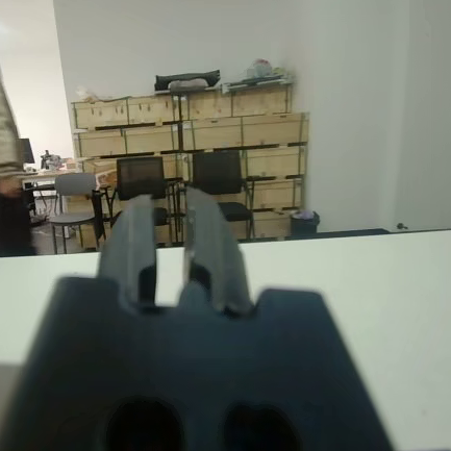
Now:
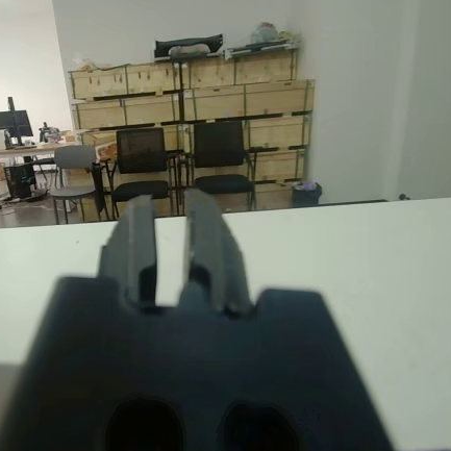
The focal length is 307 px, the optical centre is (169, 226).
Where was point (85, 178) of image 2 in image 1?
[85, 205]
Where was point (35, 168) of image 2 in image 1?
[35, 194]
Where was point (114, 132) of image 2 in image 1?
[114, 160]
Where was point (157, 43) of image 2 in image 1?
[158, 77]
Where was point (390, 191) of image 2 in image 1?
[387, 220]
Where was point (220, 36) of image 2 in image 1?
[217, 72]
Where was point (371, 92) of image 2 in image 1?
[364, 124]
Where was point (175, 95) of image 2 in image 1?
[174, 126]
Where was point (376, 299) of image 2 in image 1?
[380, 336]
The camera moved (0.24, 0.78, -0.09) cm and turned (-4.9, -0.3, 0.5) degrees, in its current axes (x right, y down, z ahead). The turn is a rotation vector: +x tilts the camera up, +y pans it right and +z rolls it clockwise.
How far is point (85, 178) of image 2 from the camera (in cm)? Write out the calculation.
Same point in image 1: (85, 205)
Lens distortion: small
Corrected for the turn = (85, 205) rotated by (4.9, 0.3, -0.5) degrees = (86, 179)
Parallax in x = 86 - 85 = 1 px, too small to triangulate
Depth by eye: about 289.5 cm
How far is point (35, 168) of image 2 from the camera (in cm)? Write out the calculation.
Same point in image 1: (35, 194)
Lens distortion: small
Corrected for the turn = (35, 194) rotated by (4.9, 0.3, -0.5) degrees = (35, 168)
Parallax in x = 35 - 35 = 0 px, too small to triangulate
Depth by eye: about 423.5 cm
